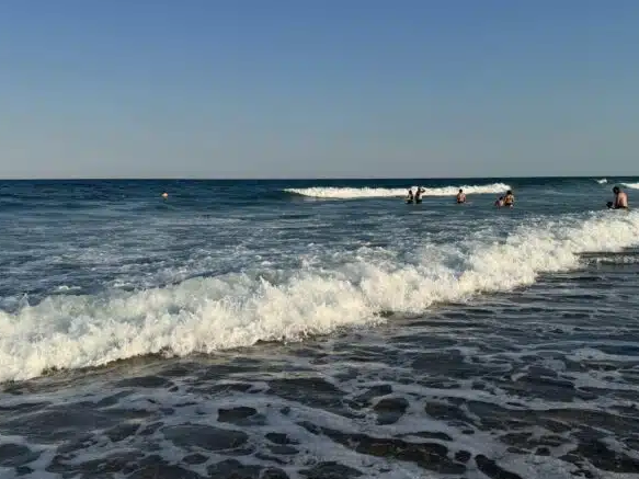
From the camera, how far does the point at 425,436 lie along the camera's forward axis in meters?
5.07

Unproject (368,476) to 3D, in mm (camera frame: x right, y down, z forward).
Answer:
(329, 1576, 4377)

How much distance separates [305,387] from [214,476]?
2014 millimetres

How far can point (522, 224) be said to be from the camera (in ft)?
80.6

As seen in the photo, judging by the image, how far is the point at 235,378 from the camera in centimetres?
682

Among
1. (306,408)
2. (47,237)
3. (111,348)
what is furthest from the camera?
(47,237)

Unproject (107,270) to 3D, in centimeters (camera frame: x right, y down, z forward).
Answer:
(-426, 62, 1349)

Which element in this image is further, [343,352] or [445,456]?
[343,352]

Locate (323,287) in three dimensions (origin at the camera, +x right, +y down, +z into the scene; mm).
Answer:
(72, 765, 10460)

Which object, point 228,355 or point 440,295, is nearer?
point 228,355

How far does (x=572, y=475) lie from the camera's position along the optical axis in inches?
168

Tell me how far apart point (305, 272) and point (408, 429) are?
653cm

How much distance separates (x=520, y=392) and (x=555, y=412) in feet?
1.88

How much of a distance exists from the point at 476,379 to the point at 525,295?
5.43m

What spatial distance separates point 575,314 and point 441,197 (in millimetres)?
55728

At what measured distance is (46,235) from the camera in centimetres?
2168

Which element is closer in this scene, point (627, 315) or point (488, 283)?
point (627, 315)

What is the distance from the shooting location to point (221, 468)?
464cm

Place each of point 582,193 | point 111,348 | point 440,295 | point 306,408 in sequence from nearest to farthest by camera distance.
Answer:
point 306,408
point 111,348
point 440,295
point 582,193

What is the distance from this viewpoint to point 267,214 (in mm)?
35811

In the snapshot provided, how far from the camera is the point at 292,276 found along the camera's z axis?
1117 cm

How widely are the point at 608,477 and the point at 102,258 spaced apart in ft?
43.5

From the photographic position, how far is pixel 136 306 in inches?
357
